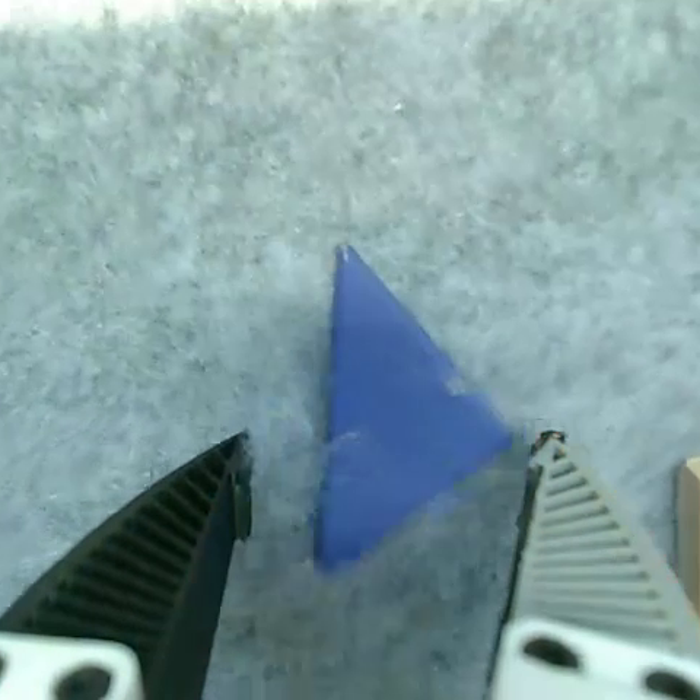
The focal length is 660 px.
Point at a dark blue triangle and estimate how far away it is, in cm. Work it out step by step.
Pixel: (393, 404)
Edges: (326, 407), (505, 423)
Size in pixels = sqrt((505 - 326)^2 + (423 - 407)^2) = 180 px
Physical size ≈ 3.1 cm
Depth = focal length * physical size / size in pixels = 660 * 3.1 / 180 = 11.4 cm
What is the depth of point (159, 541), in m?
0.10
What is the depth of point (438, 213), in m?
0.11
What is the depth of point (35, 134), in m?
0.11
